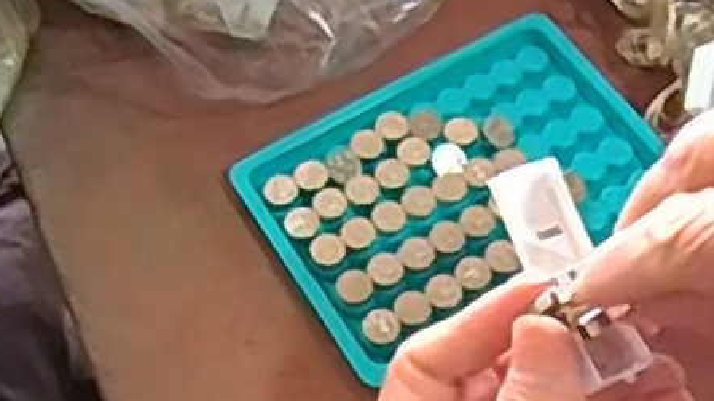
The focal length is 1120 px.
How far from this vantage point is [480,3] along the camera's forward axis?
43.1 cm

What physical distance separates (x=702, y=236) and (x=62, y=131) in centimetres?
25.9

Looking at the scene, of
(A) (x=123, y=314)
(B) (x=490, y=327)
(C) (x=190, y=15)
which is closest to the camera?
(B) (x=490, y=327)

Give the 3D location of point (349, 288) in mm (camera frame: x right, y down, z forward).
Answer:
(-2, 28, 353)

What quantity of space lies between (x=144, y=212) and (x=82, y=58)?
7.1 centimetres

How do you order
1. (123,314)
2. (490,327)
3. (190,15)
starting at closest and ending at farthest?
1. (490,327)
2. (123,314)
3. (190,15)

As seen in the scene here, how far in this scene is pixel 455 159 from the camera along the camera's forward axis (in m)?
0.38

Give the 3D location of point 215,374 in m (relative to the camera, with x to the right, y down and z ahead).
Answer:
(-0.044, 0.055, 0.349)

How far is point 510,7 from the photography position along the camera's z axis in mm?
429

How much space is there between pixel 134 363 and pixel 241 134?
0.09 meters

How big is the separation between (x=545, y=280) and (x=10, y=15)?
25.0 centimetres

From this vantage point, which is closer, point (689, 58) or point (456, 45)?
point (689, 58)

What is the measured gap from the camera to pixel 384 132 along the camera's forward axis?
38.5 centimetres

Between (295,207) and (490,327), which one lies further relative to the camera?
(295,207)

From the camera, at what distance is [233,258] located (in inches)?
14.62

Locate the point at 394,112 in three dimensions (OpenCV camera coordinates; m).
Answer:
(0.013, -0.031, 0.391)

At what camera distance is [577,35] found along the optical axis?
0.42 meters

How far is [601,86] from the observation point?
39.5cm

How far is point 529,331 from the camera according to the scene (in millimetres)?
255

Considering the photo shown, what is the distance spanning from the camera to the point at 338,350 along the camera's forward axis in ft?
1.14

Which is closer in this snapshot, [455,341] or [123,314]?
[455,341]

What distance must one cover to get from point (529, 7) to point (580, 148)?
70 millimetres

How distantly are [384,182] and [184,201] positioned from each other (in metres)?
0.07
